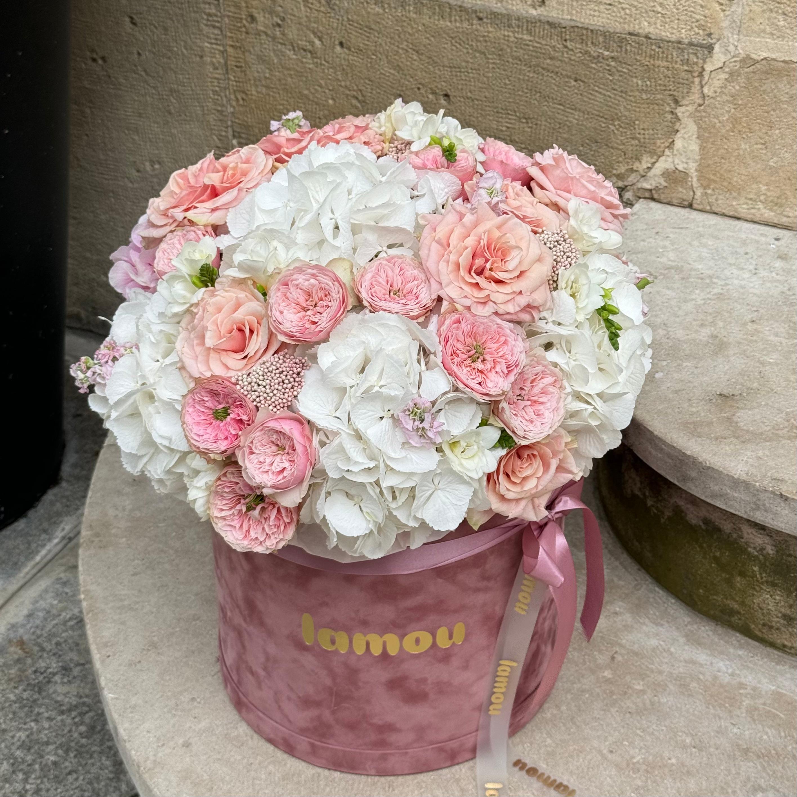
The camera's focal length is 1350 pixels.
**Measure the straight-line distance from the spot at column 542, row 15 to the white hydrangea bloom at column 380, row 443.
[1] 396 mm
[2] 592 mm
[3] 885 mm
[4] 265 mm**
2

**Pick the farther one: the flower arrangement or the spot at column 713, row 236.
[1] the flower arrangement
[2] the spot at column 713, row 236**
2

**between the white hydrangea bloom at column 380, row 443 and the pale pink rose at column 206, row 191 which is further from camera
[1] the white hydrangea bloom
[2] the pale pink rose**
2

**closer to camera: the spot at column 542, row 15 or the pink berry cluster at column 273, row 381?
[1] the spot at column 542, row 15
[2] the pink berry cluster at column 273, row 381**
2

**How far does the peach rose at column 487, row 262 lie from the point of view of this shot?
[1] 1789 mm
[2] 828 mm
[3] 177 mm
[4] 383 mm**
2

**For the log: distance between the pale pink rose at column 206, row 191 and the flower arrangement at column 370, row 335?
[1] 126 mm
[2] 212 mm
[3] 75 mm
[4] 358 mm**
2

